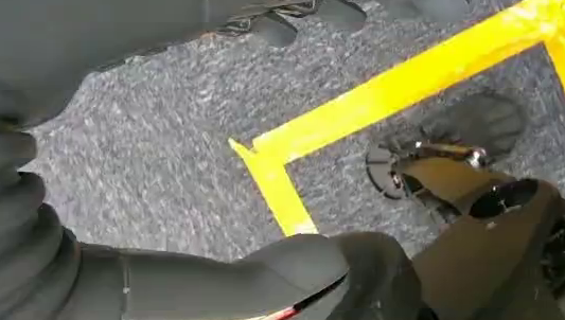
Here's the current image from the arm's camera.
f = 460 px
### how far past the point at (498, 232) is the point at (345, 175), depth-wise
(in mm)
roughly 490 mm

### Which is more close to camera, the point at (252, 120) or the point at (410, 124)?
the point at (410, 124)

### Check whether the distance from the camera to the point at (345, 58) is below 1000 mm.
yes

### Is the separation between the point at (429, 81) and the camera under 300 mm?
no

